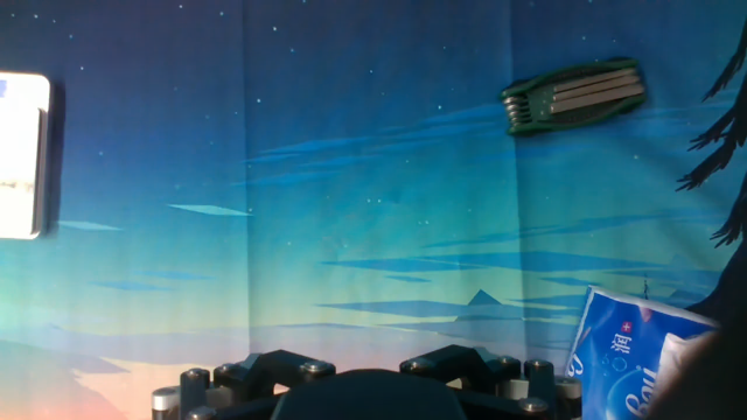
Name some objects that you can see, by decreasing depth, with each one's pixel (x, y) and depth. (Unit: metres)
- green hex key set: [578, 96], 0.405 m
- white rectangular box: [25, 99], 0.403 m
- blue tissue packet: [620, 338], 0.381 m

